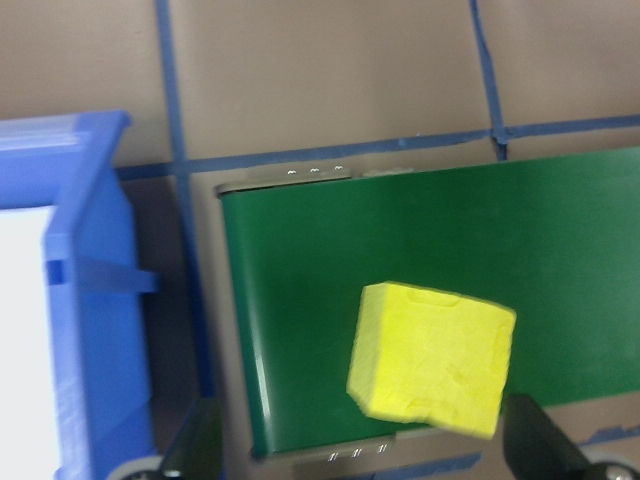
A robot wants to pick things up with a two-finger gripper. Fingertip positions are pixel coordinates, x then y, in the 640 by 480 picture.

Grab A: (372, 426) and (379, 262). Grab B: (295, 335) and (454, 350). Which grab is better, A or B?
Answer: A

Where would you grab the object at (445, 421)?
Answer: [[404, 427], [437, 277]]

